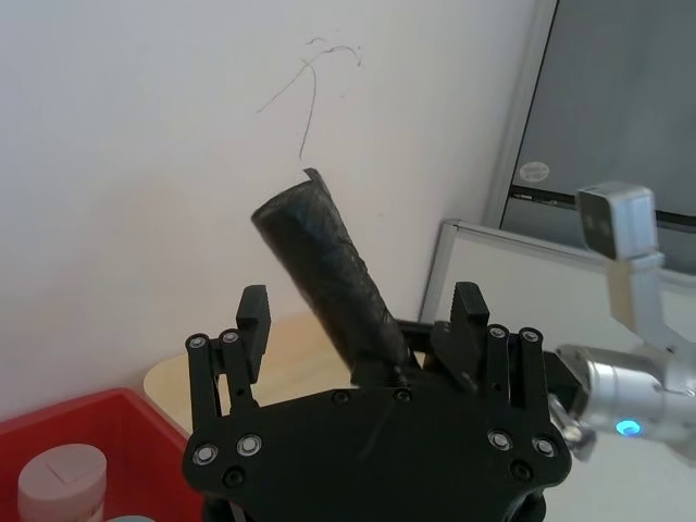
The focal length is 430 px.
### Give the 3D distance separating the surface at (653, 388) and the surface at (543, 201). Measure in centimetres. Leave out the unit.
79.5

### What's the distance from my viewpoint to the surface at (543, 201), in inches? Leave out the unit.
39.0

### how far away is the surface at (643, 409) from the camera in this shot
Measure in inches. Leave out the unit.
10.7

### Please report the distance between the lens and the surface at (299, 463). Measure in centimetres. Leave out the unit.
10.3

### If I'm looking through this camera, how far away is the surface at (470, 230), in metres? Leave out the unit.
0.886

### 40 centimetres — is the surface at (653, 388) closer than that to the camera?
Yes

